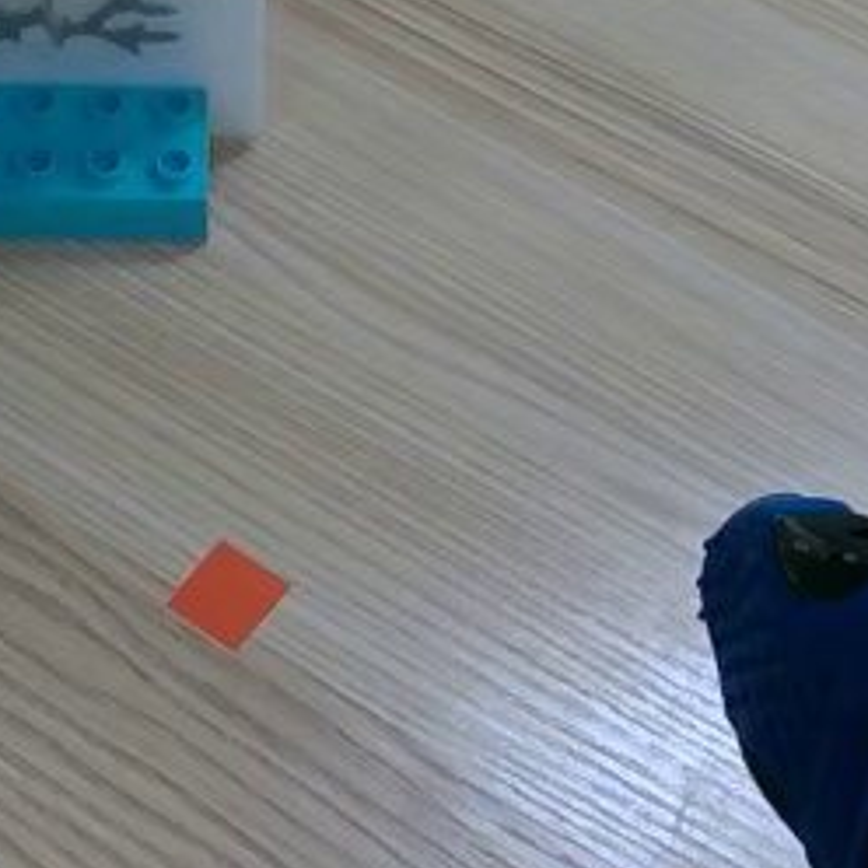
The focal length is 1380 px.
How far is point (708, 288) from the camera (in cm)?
36.0
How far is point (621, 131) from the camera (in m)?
0.38
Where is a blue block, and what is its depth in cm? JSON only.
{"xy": [40, 162], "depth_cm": 33.2}
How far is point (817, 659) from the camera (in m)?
0.10
